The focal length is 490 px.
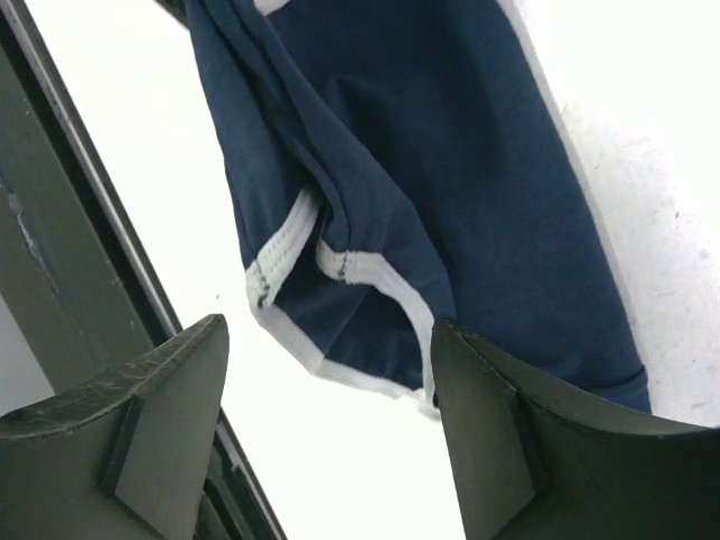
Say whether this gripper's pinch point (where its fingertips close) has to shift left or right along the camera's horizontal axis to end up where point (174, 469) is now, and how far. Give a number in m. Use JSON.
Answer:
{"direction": "left", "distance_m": 0.028}

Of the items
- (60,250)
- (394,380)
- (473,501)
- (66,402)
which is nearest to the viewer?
(66,402)

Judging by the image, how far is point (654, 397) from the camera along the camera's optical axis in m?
0.19

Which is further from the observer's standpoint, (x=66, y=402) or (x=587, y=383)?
(x=587, y=383)

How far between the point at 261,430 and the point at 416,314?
14.9 centimetres

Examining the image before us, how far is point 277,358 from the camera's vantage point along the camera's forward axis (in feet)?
0.85

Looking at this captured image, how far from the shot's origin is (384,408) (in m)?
0.24

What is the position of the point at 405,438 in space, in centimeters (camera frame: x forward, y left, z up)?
(24.3, -2.2, -8.3)

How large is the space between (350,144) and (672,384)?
0.15 metres

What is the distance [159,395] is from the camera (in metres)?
0.09

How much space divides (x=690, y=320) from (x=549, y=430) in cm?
13.8

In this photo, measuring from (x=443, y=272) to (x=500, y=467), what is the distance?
105 mm

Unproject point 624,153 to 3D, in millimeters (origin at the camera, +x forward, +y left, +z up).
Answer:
(166, -88, 39)

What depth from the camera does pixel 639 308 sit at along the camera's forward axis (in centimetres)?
18.0

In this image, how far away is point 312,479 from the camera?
280 millimetres

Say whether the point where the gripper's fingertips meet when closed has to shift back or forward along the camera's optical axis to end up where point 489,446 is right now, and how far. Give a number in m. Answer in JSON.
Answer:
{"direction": "back", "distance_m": 0.054}

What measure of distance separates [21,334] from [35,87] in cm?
19.2

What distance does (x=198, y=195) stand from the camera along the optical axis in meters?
0.25

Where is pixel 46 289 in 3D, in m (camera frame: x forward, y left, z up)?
(0.325, 0.216, -0.014)

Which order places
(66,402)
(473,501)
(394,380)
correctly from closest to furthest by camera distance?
(66,402) < (473,501) < (394,380)

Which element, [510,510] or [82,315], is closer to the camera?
[510,510]

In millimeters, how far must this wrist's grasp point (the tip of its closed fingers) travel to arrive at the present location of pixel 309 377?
114

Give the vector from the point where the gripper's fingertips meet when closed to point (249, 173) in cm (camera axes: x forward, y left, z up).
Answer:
(-3.4, 1.6, 4.1)

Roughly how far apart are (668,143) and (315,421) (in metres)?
0.20

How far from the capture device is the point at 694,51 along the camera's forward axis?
0.493 feet

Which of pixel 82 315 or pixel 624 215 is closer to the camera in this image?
pixel 624 215

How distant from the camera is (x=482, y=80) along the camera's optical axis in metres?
0.17
